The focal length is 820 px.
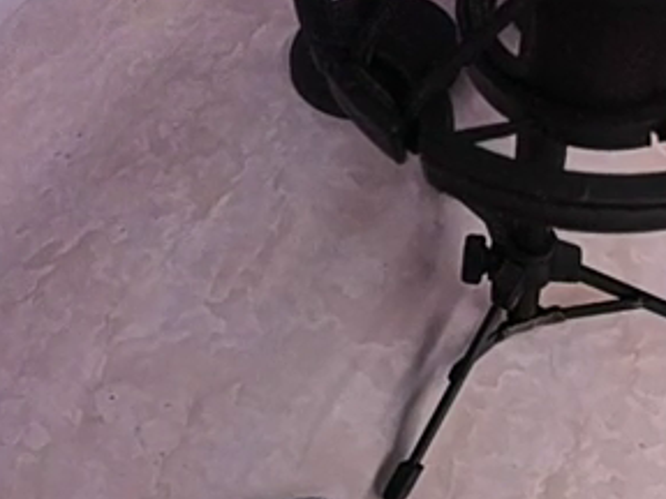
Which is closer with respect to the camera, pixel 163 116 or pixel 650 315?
pixel 650 315

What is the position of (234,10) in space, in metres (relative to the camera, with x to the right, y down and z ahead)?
(-0.073, -0.171, 0.568)

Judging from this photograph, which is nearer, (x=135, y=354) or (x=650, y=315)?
(x=650, y=315)

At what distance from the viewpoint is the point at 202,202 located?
47.5 cm

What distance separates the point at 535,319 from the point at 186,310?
18.3 centimetres

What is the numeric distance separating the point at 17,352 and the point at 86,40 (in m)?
0.252

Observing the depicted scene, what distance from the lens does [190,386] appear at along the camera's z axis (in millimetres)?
409

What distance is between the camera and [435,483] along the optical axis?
363 millimetres

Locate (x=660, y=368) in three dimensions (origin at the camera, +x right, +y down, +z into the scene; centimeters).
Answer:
(16.0, 5.7, 37.6)

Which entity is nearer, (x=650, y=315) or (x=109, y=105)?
(x=650, y=315)

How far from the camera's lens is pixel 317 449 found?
381 millimetres

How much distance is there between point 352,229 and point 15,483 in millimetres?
227

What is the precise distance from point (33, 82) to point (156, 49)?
3.70 inches

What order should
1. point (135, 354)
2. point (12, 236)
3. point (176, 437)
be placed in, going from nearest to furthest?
point (176, 437) < point (135, 354) < point (12, 236)

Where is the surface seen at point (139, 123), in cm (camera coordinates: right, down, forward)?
(-12.6, -8.2, 52.0)

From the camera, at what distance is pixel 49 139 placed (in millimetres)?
526

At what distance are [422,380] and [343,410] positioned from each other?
41 millimetres

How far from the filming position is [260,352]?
415mm

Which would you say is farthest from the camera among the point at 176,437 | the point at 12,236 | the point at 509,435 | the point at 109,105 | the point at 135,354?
the point at 109,105

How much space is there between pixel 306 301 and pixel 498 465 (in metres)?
0.132

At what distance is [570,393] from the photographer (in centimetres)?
37.6

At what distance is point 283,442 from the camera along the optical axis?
1.264 feet

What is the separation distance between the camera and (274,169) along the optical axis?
0.480 meters
